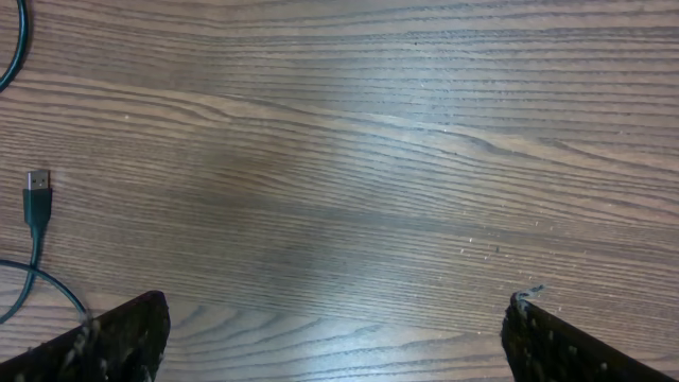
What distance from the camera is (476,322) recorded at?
28.1 centimetres

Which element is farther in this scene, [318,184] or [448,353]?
[448,353]

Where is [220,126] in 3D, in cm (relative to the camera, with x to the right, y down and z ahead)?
(-8.8, -4.7, 25.0)

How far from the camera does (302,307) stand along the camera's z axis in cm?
27.4

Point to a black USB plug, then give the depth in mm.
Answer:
[37,198], 246 mm

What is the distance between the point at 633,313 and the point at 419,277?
0.185 metres

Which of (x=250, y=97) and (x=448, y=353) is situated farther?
(x=448, y=353)

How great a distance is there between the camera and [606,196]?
26.7 cm

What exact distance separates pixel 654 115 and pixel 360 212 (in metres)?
0.235

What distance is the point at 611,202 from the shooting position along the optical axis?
0.879 feet

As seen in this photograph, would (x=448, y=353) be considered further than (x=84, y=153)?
Yes

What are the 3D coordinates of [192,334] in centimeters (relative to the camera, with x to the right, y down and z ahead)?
(-11.9, 11.5, 27.5)

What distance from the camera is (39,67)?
0.789 feet

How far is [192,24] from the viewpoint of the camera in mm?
239

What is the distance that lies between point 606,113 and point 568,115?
3.0 centimetres

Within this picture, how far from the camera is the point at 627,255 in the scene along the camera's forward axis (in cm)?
27.5

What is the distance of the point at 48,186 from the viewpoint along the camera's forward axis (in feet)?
0.828

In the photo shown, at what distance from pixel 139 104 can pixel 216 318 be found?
6.80 inches
